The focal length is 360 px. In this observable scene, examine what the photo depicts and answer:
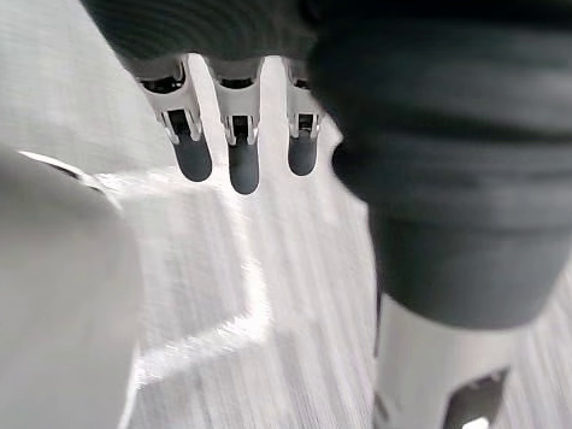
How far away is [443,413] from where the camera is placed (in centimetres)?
9.4

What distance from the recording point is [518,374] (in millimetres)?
906

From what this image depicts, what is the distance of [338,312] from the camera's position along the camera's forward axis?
0.664m

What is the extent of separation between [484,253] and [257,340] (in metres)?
0.542

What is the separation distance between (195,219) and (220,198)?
55 mm

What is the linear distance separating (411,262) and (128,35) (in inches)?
3.83

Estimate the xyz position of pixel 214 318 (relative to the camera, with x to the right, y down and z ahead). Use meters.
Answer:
(-0.109, 0.160, 0.548)

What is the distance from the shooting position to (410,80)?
0.067 metres

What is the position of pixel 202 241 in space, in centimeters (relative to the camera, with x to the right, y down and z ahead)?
(-12.9, 4.1, 55.6)

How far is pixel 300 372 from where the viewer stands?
60.8cm

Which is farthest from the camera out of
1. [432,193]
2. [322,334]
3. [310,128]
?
[322,334]

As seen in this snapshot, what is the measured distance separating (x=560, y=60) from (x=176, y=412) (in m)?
0.567

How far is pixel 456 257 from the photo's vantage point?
0.079m

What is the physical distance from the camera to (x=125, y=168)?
511 mm

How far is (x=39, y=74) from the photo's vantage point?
0.476 m

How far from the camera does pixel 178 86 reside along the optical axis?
6.13 inches

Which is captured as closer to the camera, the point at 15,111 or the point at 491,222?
the point at 491,222

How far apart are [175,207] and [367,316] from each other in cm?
41.4

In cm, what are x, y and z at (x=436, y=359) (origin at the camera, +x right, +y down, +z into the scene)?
(3.6, 3.5, 8.7)

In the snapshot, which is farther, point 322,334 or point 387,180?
point 322,334

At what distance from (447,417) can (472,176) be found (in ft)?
0.210

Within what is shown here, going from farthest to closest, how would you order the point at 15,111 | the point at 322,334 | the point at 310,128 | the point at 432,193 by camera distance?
the point at 322,334 → the point at 15,111 → the point at 310,128 → the point at 432,193

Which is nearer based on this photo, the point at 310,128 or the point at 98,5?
the point at 98,5
